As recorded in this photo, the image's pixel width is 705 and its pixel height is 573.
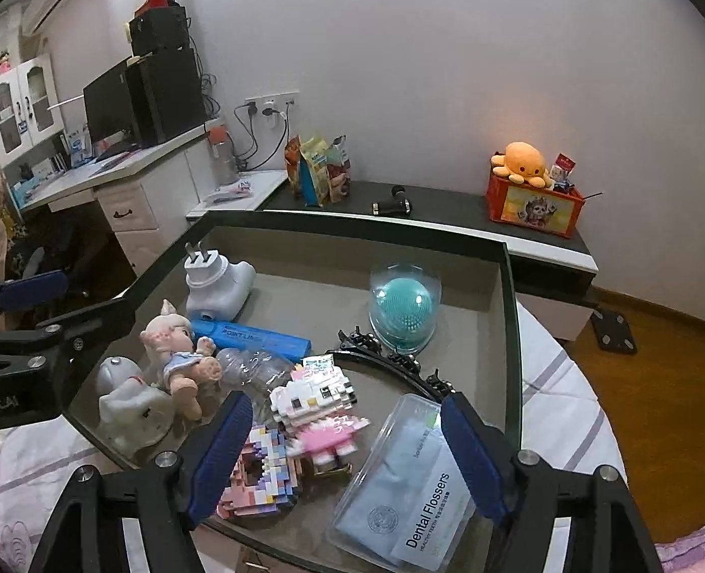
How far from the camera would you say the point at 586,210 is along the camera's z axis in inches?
39.48

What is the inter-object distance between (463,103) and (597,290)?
1070mm

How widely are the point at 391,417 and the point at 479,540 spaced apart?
0.079 meters

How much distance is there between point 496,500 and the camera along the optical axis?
2.30 inches

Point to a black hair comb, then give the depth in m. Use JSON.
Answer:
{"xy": [391, 359], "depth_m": 0.199}

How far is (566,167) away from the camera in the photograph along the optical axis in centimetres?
89.8

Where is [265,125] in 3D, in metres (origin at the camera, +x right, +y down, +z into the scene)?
(-0.349, -0.672, 1.133)

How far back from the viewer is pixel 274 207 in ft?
3.518

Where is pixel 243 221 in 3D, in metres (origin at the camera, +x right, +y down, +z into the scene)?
(-0.104, -0.064, 0.283)

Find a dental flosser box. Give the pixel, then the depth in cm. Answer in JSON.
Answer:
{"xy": [411, 490], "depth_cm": 11.7}

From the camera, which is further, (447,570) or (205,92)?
(205,92)

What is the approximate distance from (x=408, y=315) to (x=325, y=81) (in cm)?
111.3

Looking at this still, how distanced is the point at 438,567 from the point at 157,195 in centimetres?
116.2

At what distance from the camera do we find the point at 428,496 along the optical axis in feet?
0.375

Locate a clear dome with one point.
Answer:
[403, 303]

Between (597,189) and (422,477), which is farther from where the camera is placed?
(597,189)

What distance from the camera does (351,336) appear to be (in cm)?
21.5

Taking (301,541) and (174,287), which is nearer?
(301,541)

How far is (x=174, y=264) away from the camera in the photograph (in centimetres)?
25.0

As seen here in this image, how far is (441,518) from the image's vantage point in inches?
4.17
